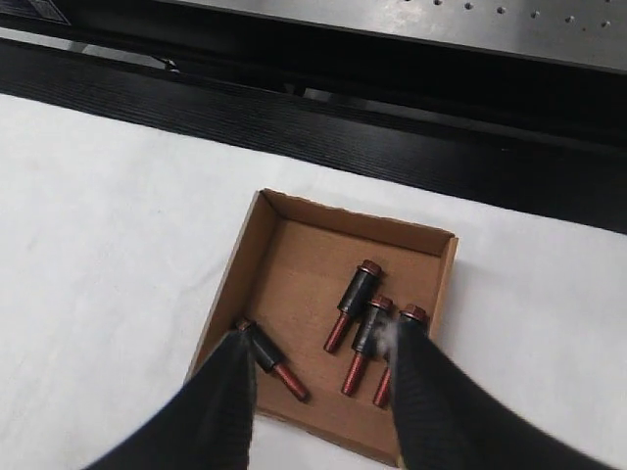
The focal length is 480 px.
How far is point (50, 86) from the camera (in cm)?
49.5
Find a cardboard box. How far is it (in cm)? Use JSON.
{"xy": [299, 250], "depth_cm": 39.0}
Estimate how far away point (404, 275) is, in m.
0.370
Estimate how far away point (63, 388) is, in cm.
37.7
